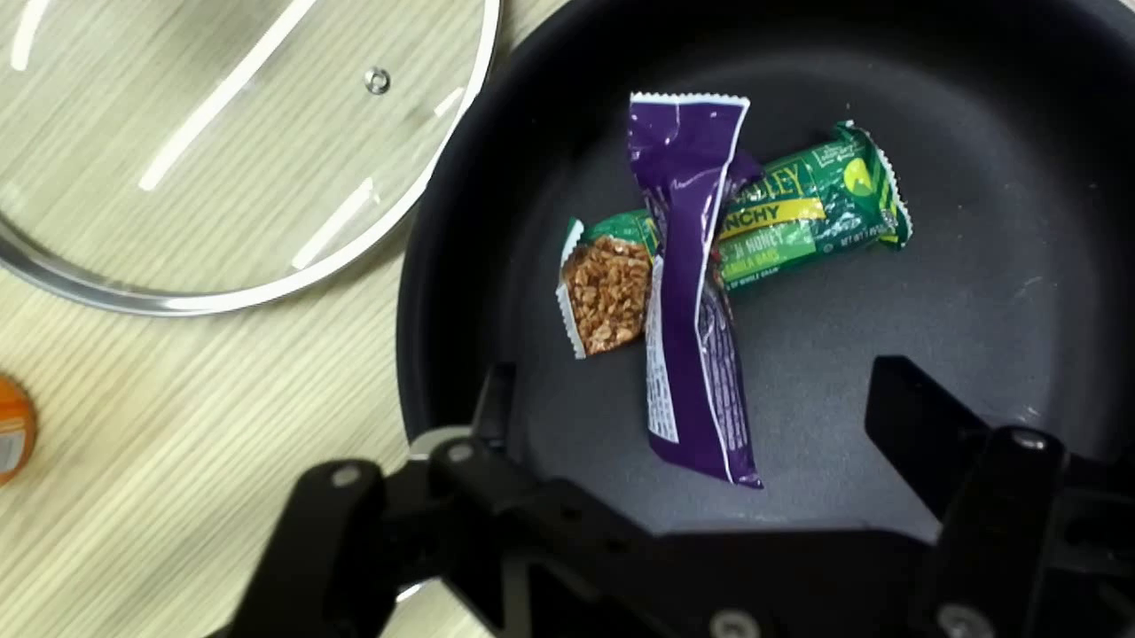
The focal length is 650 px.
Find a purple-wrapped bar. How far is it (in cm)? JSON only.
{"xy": [687, 275], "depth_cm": 22.2}
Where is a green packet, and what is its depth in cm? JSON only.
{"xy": [810, 212], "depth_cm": 24.0}
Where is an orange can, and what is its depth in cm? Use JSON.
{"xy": [12, 425], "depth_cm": 27.5}
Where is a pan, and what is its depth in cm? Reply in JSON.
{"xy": [958, 310], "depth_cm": 26.1}
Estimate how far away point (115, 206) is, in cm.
28.4
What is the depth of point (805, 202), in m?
0.240
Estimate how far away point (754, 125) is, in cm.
26.4
